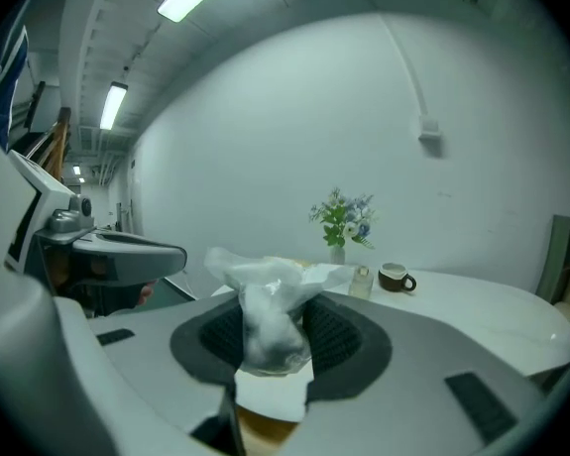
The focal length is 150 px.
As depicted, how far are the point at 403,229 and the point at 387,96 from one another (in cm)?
57.9

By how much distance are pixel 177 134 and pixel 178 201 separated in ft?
2.14

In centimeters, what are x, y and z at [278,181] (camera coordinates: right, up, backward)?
(-3.4, 23.0, -72.4)

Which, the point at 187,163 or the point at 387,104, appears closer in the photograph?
the point at 387,104

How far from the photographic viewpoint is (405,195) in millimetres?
504

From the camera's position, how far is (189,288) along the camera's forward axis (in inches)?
51.20

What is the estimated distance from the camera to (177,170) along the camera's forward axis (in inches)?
43.40

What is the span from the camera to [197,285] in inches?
47.65

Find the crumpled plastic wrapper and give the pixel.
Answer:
[267, 312]

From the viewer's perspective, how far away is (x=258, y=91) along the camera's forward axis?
67.5 cm

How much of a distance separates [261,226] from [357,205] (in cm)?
51.5

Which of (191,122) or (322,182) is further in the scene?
(191,122)

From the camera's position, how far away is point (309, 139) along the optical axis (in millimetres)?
622

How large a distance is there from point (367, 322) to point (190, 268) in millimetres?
1494

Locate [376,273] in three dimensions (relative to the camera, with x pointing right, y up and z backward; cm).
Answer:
(36.2, -18.3, -54.1)

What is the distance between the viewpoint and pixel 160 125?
1.22 m

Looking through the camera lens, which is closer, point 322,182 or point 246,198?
point 322,182

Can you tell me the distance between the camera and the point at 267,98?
663mm
